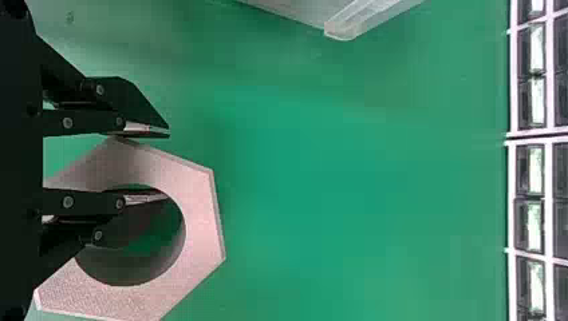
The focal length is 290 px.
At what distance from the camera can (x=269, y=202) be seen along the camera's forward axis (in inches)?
9.96

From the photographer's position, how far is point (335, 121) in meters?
0.29

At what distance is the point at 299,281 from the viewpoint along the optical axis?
0.865ft

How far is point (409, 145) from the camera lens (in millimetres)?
338

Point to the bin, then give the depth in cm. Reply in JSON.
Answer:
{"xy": [348, 27], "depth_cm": 25.6}

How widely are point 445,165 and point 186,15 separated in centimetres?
33.8

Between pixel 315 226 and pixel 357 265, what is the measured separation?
6.8 cm

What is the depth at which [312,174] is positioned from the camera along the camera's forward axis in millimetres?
274

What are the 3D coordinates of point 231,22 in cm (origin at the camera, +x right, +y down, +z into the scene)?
(-4.5, -11.8, 24.1)

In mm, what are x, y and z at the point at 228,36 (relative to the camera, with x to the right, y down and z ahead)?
(-47, -105, 240)

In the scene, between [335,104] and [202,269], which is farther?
[335,104]

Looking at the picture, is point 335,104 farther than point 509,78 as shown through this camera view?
No

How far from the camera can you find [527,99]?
1.370ft

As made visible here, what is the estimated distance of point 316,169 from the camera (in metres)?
0.28

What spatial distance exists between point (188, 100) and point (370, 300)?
0.875 ft

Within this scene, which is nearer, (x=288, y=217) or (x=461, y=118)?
(x=288, y=217)

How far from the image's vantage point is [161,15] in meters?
0.22

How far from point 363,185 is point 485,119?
0.816 feet
